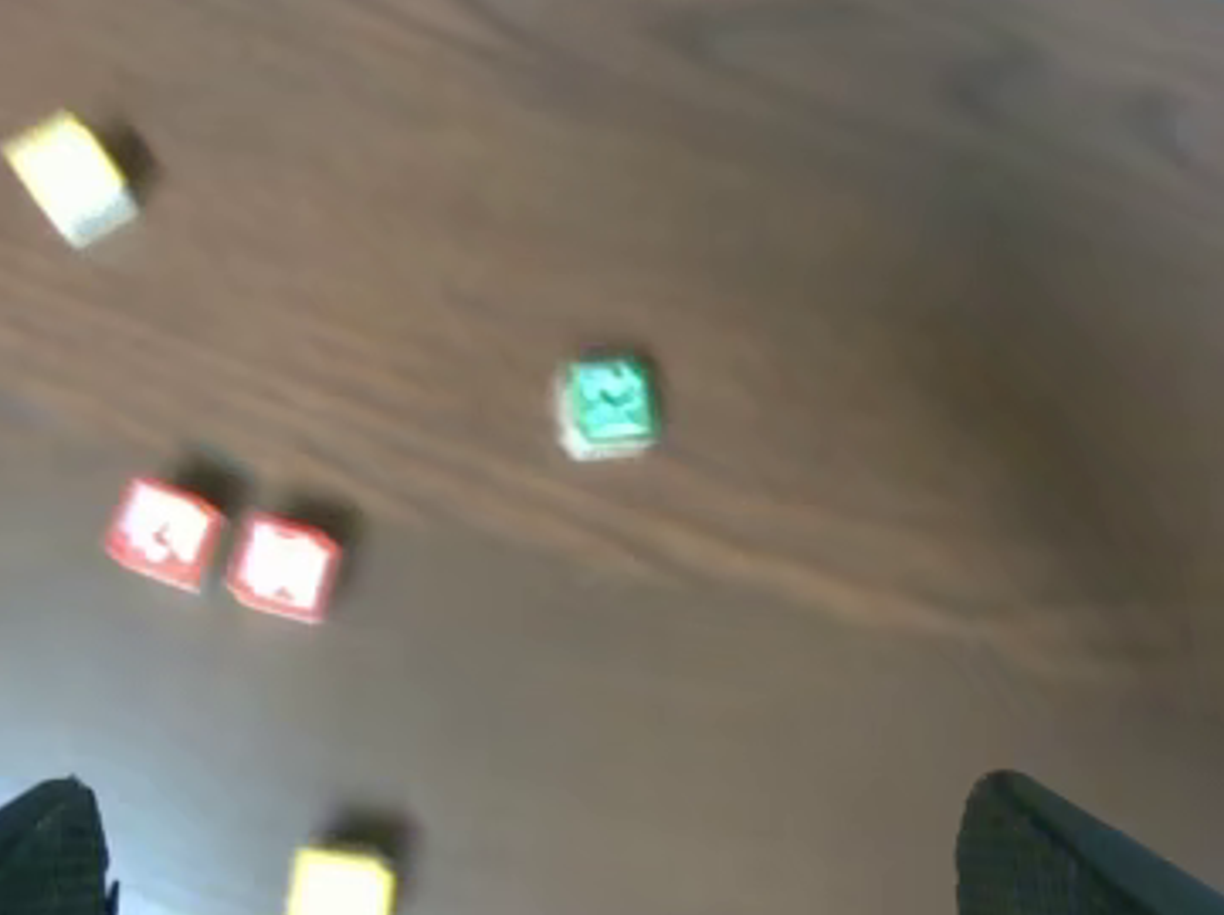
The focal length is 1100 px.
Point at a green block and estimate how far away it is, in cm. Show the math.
Pixel: (605, 384)
Edge pixels: (600, 356), (614, 457)
Size in pixels = √((614 - 600)² + (457 - 356)²) = 102 px
Real size ≈ 4.0 cm
Distance from the camera = focal length × real size / size in pixels = 1100 × 4.0 / 102 = 43.1 cm
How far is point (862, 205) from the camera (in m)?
0.493
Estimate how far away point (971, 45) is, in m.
0.516
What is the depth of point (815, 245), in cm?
48.6
